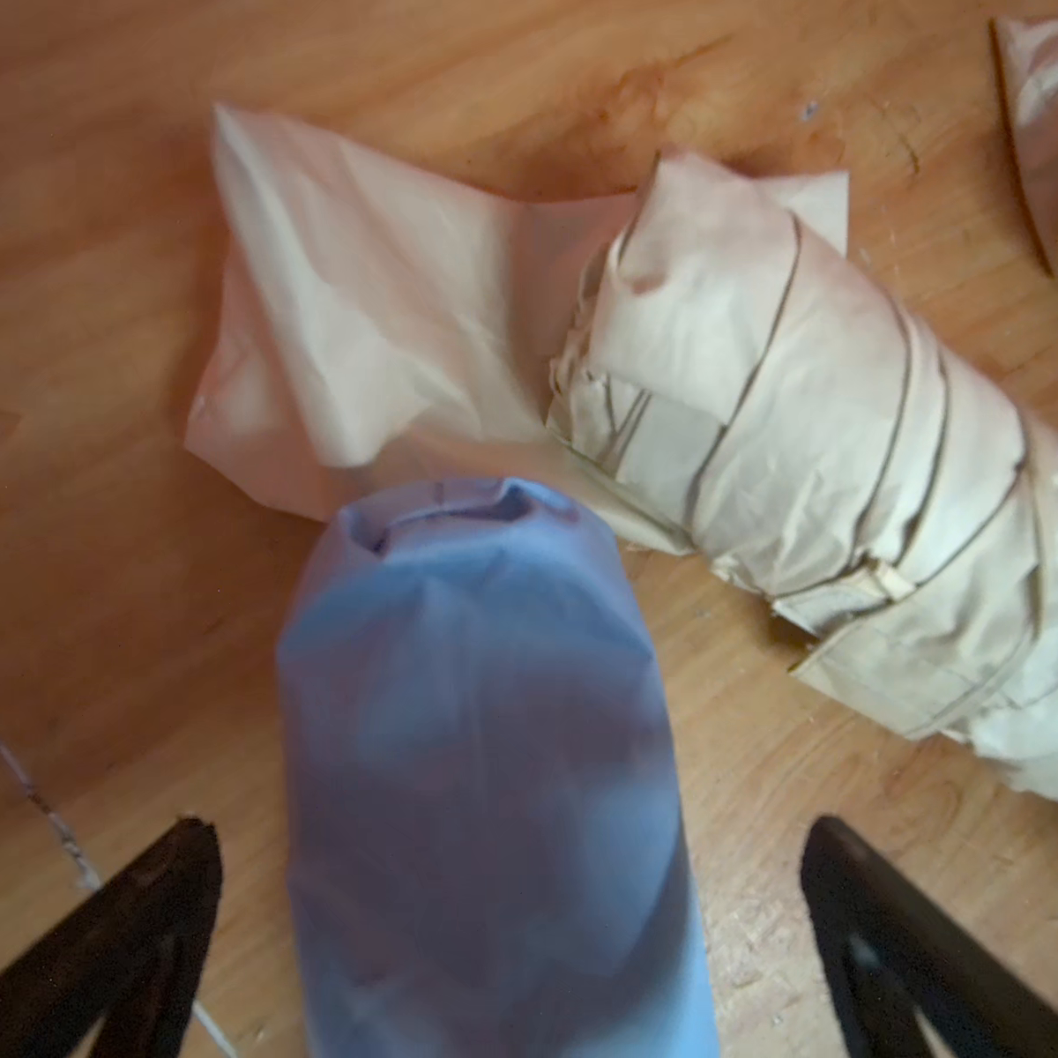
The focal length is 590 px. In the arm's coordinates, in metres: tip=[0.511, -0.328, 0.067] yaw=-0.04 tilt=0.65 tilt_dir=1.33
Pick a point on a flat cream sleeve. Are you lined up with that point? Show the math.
Flat cream sleeve: at (350, 302)
Spot straight below the gripper: (481, 776)
Gap right in the image ≈ -0.026 m
Gap up in the image ≈ 0.079 m
Image right, in the arm's axes = (cos(yaw), sin(yaw)) = (cos(-0.04), sin(-0.04)) = (0.999, -0.040)
Image up, in the arm's axes = (-sin(yaw), cos(yaw)) = (0.040, 0.999)
Move = gap right × image right + gap up × image up = -0.026 × (0.999, -0.040) + 0.079 × (0.040, 0.999) = (-0.023, 0.080) m
New position = tip + move = (0.511, -0.328) + (-0.023, 0.080) = (0.488, -0.248) m
Distance to move = √((-0.023)² + 0.080²) = 0.083 m
Lined up (within 0.02 m)? 0.083 ≥ 0.02, so no
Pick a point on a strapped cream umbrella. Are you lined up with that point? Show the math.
Strapped cream umbrella: at (890, 551)
Spot straight below the gripper: (481, 776)
Gap right in the image ≈ 0.074 m
Gap up in the image ≈ 0.046 m
Image right, in the arm's axes = (cos(yaw), sin(yaw)) = (cos(-0.04), sin(-0.04)) = (0.999, -0.040)
Image up, in the arm's axes = (-sin(yaw), cos(yaw)) = (0.040, 0.999)
Move = gap right × image right + gap up × image up = 0.074 × (0.999, -0.040) + 0.046 × (0.040, 0.999) = (0.076, 0.043) m
New position = tip + move = (0.511, -0.328) + (0.076, 0.043) = (0.587, -0.285) m
Distance to move = √(0.076² + 0.043²) = 0.087 m
Lined up (within 0.02 m)? 0.087 ≥ 0.02, so no
